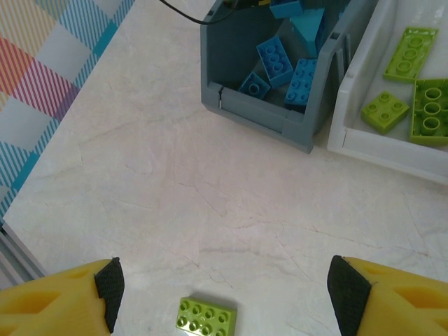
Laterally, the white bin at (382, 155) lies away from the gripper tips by 14.9 cm to the right.
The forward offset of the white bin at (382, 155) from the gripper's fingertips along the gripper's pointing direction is 16.9 cm.
